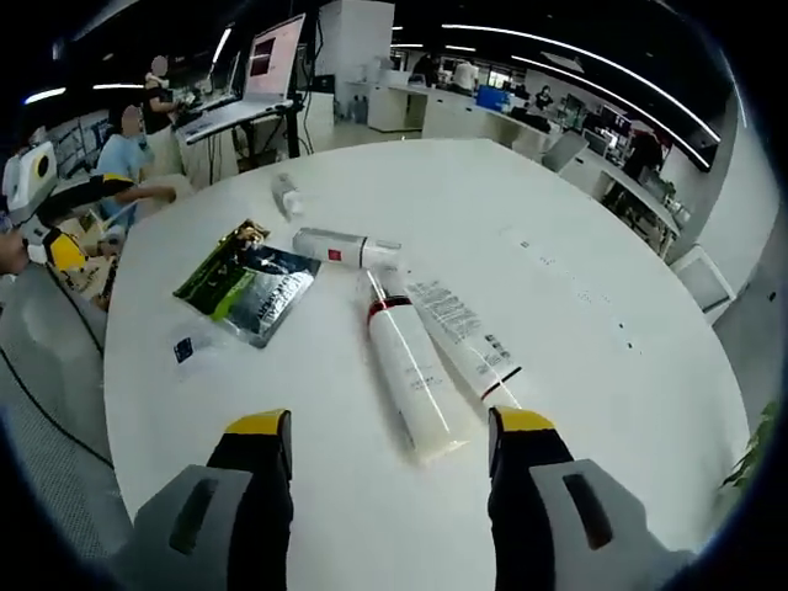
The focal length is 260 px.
> Should I tell a person facing the camera to turn to their left from the white tube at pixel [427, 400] to find the laptop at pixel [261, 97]?
[A] yes
[B] no
[B]
> Moving the laptop which way, left or right, would make it more off-centre in the picture?
[A] left
[B] right
[A]
> In a depth visualization where nearer surfaces are drawn brighter, which would appear brighter, the laptop or the white tube?
[A] the white tube
[B] the laptop
[A]
> With image rows numbered from the top starting at zero, is the row number of the laptop smaller than that of the white tube?
[A] no
[B] yes
[B]
